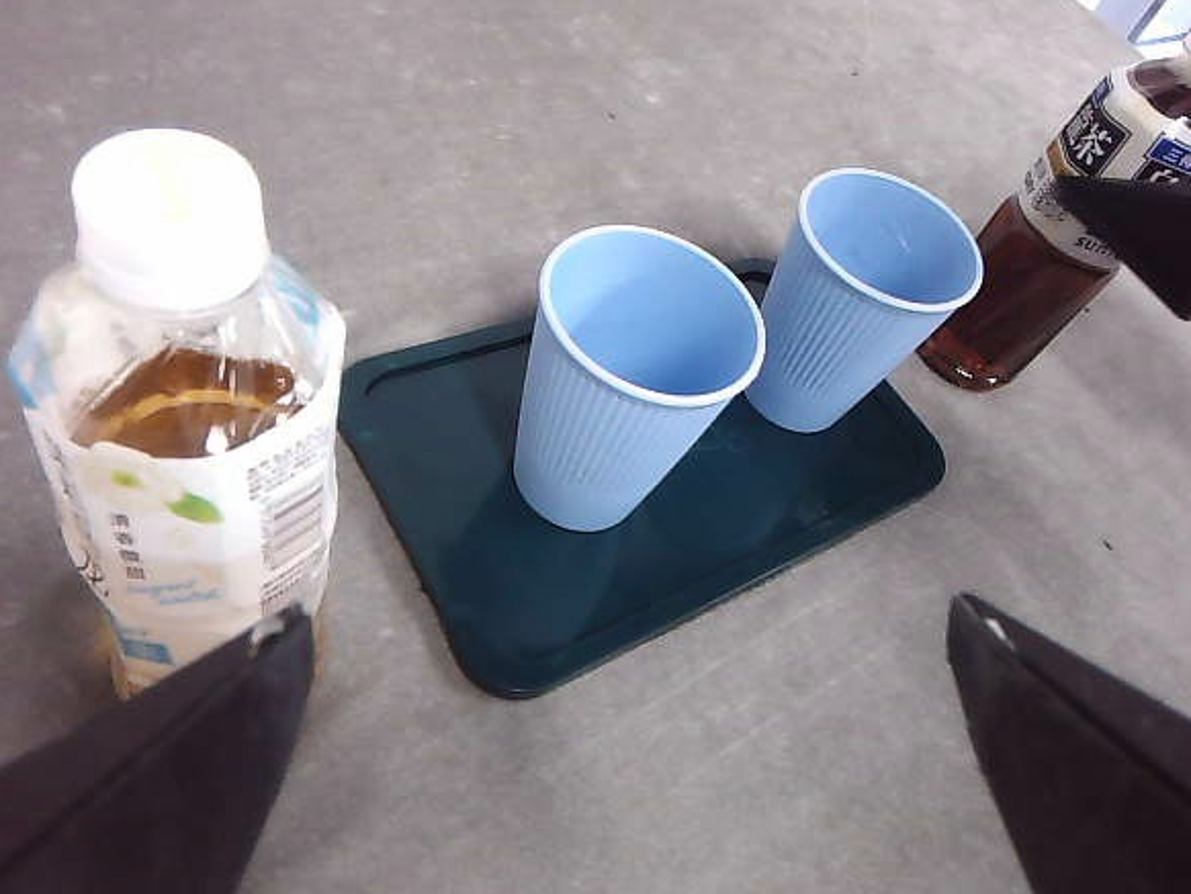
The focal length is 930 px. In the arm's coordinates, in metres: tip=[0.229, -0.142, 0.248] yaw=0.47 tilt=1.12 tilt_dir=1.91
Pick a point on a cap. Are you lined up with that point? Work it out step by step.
Cap: at (164, 199)
Where the gripper would land, going straight down: below the image
Gap right in the image ≈ -0.083 m
Gap up in the image ≈ 0.075 m
Image right, in the arm's axes = (cos(yaw), sin(yaw)) = (cos(0.47), sin(0.47)) = (0.892, 0.453)
Image up, in the arm's axes = (-sin(yaw), cos(yaw)) = (-0.453, 0.892)
Move = gap right * image right + gap up * image up = -0.083 * (0.892, 0.453) + 0.075 * (-0.453, 0.892) = (-0.108, 0.029) m
Goal = tip + move = (0.229, -0.142) + (-0.108, 0.029) = (0.121, -0.113) m
Length of the move = sqrt((-0.108)^2 + 0.029^2) = 0.112 m
Lined up (within 0.02 m)? 0.112 >= 0.02, so no
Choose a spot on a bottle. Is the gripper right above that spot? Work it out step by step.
Bottle: at (174, 361)
Where the gripper would land, going straight down: below the image
Gap right in the image ≈ -0.081 m
Gap up in the image ≈ 0.065 m
Image right, in the arm's axes = (cos(yaw), sin(yaw)) = (cos(0.47), sin(0.47)) = (0.892, 0.453)
Image up, in the arm's axes = (-sin(yaw), cos(yaw)) = (-0.453, 0.892)
Move = gap right * image right + gap up * image up = -0.081 * (0.892, 0.453) + 0.065 * (-0.453, 0.892) = (-0.102, 0.021) m
Goal = tip + move = (0.229, -0.142) + (-0.102, 0.021) = (0.127, -0.121) m
Length of the move = sqrt((-0.102)^2 + 0.021^2) = 0.104 m
Lined up (within 0.02 m)? 0.104 >= 0.02, so no
